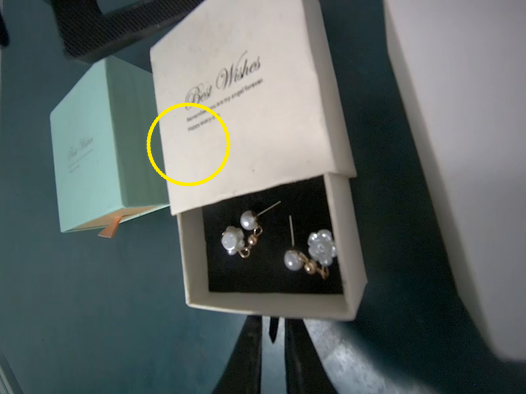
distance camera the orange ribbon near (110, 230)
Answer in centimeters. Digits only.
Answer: 16
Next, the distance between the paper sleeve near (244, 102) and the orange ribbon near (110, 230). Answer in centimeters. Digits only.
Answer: 14
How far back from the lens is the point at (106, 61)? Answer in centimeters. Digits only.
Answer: 14
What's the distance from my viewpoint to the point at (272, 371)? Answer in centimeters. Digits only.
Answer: 12
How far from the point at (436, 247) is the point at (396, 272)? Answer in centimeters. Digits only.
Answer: 2
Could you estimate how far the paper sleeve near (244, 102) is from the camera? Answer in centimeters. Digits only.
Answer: 9
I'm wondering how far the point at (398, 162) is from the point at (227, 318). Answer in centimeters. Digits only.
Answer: 12
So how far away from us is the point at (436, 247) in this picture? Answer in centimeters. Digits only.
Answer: 9
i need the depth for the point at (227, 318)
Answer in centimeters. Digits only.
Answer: 14
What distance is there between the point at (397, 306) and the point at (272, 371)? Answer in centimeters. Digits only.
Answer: 8
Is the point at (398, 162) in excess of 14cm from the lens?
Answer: Nope.
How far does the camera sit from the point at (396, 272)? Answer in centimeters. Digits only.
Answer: 9
